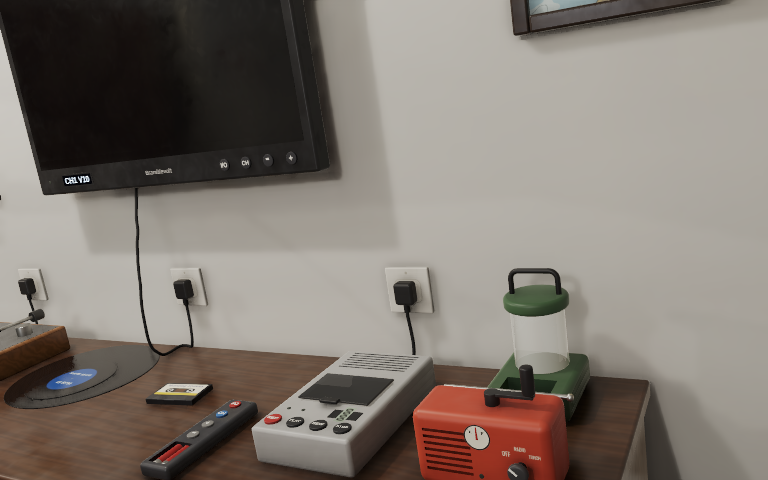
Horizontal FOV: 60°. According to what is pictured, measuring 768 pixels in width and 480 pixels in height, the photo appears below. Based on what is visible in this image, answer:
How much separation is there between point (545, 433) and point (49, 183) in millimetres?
1206

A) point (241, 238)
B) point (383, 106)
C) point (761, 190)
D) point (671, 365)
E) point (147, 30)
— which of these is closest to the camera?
point (761, 190)

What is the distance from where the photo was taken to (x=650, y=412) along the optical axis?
3.409 feet

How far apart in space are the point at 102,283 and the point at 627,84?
1234mm

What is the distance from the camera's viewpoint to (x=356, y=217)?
119.9 centimetres

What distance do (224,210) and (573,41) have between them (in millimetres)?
740

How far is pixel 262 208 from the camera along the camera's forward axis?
4.245 ft

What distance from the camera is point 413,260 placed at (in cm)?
116.7

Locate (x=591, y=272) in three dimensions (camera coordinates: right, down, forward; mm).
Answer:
(318, 50, 1025)

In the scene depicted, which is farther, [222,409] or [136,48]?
[136,48]

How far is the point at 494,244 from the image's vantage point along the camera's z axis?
42.84 inches

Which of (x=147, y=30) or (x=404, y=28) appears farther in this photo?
(x=147, y=30)

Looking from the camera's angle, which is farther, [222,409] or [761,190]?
[222,409]

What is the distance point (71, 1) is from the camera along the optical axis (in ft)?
4.21

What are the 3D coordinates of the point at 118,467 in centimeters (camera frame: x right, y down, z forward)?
(-38.8, 33.2, 97.8)

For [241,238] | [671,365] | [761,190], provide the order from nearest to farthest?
[761,190] → [671,365] → [241,238]

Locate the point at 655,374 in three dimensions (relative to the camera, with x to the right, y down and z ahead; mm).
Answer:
(414, 205, 1020)

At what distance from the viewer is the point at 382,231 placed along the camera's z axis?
3.874 feet

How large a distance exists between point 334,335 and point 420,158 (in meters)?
0.40

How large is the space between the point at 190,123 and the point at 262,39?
0.746ft

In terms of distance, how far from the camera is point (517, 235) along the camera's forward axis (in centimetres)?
106.6

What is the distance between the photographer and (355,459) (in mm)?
859

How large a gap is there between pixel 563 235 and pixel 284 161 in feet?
1.57
